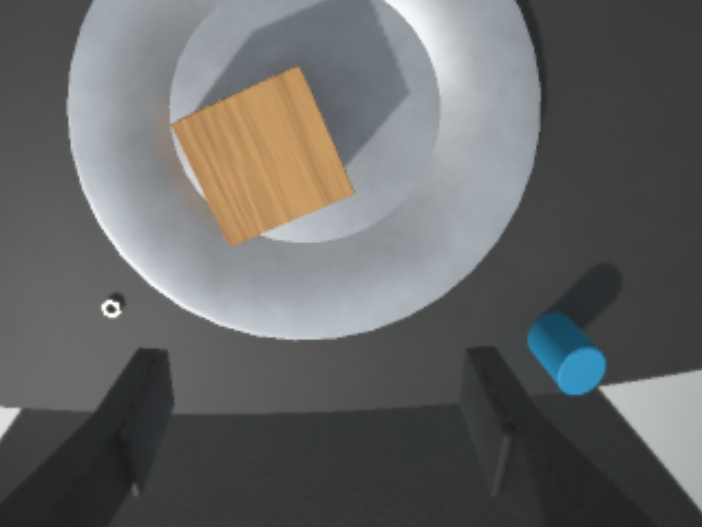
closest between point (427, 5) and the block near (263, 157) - the block near (263, 157)
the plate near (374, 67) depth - 0.285 m
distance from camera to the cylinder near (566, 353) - 0.303 m
